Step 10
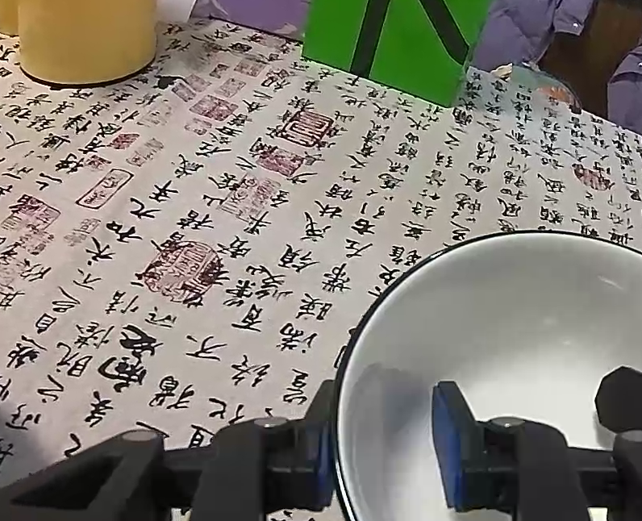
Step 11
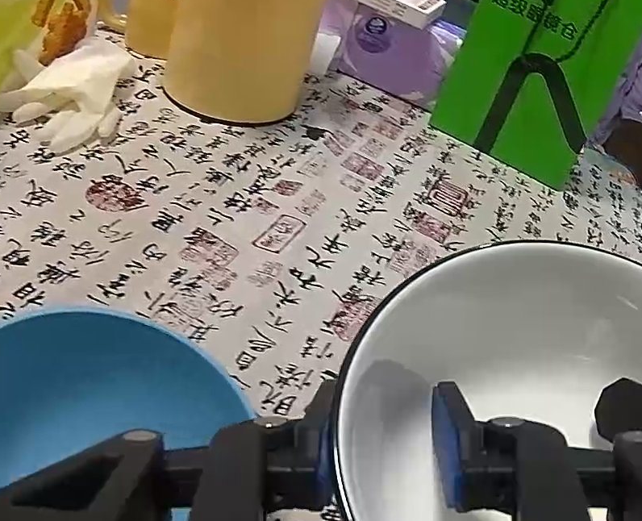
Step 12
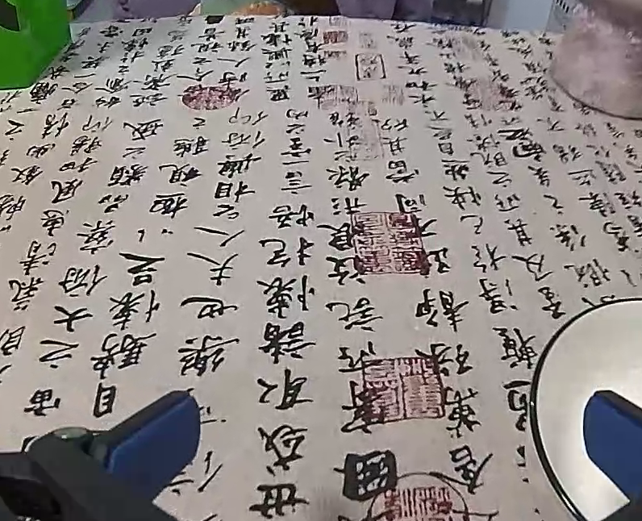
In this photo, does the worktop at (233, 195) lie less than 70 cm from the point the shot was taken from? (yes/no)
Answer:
yes
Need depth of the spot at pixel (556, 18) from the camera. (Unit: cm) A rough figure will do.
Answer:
Close to 131 cm.
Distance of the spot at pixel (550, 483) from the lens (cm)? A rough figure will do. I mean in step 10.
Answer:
Roughly 8 cm from the viewpoint.
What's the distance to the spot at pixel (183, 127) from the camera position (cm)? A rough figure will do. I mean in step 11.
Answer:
54 cm.
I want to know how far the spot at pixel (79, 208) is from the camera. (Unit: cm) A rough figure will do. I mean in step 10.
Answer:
Its depth is about 41 cm.
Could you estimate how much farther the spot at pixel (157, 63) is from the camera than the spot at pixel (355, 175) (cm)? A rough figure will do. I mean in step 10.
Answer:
Just about 8 cm.
